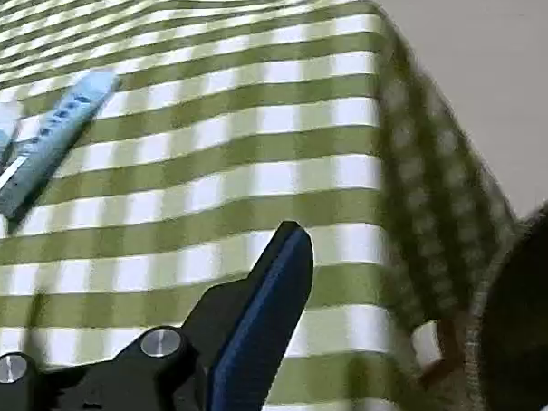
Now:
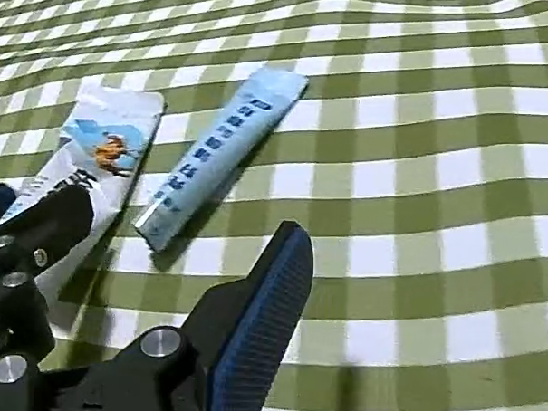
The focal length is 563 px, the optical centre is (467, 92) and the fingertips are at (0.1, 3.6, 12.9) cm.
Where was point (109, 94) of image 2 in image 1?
out of view
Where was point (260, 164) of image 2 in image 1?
[79, 146]
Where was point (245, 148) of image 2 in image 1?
[69, 134]
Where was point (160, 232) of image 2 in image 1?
[7, 202]
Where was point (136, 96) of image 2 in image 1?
[4, 106]
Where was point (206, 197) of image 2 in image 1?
[41, 175]
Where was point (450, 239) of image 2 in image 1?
[197, 188]
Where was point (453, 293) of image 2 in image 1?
[191, 230]
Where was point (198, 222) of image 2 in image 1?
[36, 194]
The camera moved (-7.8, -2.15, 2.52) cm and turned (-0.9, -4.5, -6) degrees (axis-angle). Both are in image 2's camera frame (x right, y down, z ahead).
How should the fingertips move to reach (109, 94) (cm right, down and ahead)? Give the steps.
Match in image 1: out of view, so can't triangulate
Depth: about 20.0 cm
Right of the camera: about -15.0 cm
Down from the camera: about 0.1 cm
Offset = (right, down, depth) - fingertips = (-15.0, 0.1, 20.0) - (0.1, 3.6, 12.9) = (-15.1, -3.5, 7.1) cm
Would the fingertips close on that exact spot? no
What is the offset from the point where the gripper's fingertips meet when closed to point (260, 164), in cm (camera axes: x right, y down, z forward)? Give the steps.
Match in image 1: (79, 146)
Lens distortion: too large to triangulate
Depth: about 18.3 cm
Right of the camera: about -7.1 cm
Down from the camera: about 2.5 cm
Offset = (right, down, depth) - fingertips = (-7.1, 2.5, 18.3) - (0.1, 3.6, 12.9) = (-7.2, -1.1, 5.4) cm
Would the fingertips close on that exact spot? no
